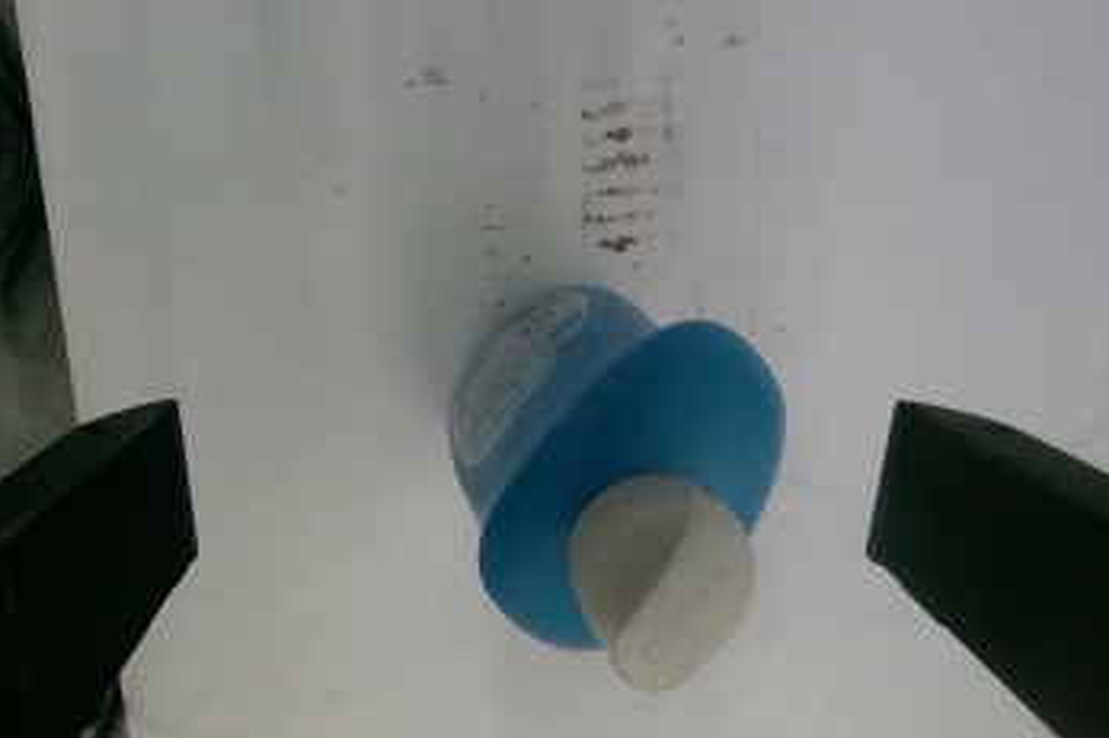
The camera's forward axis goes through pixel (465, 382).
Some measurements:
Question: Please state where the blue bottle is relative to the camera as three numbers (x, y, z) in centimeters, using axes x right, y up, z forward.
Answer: 3.1, -0.8, 14.4

